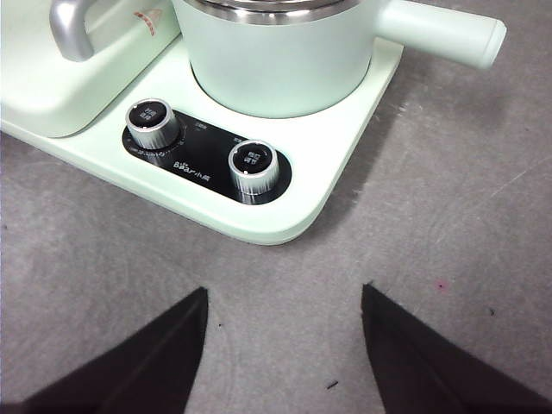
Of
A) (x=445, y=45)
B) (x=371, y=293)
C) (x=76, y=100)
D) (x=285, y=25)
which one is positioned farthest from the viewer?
(x=76, y=100)

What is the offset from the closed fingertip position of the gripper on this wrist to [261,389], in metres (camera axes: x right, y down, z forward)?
(-0.015, 0.091, 0.133)

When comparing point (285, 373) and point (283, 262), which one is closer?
point (285, 373)

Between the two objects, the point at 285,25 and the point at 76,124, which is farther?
the point at 76,124

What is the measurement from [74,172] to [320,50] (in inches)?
9.54

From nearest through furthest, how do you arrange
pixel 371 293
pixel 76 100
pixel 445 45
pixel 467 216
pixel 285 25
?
pixel 371 293, pixel 285 25, pixel 445 45, pixel 76 100, pixel 467 216

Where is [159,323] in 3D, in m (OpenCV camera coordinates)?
(-0.030, 0.029, 0.096)

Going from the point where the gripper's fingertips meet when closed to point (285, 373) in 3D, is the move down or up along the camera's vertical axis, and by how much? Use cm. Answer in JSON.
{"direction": "down", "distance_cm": 8.2}

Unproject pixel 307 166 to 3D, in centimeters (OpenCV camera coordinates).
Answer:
(1.8, -2.9, 27.9)

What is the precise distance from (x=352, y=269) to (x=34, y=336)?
0.769 ft

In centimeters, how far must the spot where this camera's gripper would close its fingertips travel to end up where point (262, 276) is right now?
17.5

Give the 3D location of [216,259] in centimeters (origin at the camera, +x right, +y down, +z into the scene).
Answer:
(-5.2, 4.2, 30.4)

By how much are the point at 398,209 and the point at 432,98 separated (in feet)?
0.445

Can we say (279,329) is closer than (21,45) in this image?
Yes

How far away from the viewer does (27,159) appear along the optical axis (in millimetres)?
359

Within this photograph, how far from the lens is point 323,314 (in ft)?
0.919

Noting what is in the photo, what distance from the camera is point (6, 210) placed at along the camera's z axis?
0.332 meters

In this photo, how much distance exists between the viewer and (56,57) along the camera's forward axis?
29.3cm

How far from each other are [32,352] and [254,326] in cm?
15.6

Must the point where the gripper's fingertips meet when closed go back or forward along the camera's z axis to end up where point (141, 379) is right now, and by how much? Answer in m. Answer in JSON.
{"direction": "back", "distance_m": 0.046}

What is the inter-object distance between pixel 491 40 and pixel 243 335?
254mm

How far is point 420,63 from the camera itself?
413 millimetres

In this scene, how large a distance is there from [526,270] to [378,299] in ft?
0.791

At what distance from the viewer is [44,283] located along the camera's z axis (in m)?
0.298

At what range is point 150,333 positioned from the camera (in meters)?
0.091

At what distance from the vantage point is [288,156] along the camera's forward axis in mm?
285

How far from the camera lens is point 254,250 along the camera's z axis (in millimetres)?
307
